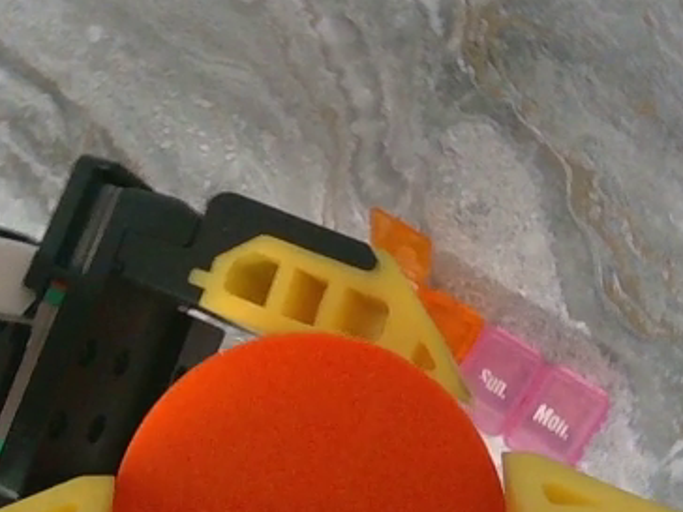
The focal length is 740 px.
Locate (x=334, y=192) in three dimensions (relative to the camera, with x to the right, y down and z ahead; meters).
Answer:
(-0.004, -0.031, 0.354)

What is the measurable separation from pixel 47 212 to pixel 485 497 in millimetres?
364

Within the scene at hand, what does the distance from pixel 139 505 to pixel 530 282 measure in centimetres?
26.6

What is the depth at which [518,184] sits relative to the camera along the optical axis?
0.331 metres

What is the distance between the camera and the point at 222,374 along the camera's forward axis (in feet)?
0.284

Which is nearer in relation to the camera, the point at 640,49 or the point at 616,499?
the point at 616,499

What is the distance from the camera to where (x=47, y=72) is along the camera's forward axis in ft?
1.333

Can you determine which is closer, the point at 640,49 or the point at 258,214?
the point at 258,214

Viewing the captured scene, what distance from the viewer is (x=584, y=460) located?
1.035ft

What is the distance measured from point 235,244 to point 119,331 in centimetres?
3.6

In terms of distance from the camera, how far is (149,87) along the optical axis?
0.387 m

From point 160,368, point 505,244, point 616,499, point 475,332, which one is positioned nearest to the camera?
point 616,499

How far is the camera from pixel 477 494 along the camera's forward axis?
8.6cm

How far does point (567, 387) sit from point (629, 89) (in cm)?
13.1

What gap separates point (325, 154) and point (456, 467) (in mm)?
282

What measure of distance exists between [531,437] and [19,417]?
211mm

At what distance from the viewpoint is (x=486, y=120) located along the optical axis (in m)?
0.337

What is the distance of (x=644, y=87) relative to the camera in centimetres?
32.0

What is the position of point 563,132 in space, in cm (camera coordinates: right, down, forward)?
(9.8, -5.5, 32.7)

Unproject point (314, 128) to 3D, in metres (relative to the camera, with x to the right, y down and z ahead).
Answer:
(-0.014, -0.063, 0.360)

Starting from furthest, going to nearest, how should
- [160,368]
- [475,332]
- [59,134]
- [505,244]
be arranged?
[59,134], [505,244], [475,332], [160,368]

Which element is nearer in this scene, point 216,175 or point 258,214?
point 258,214

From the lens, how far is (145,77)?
38.8cm
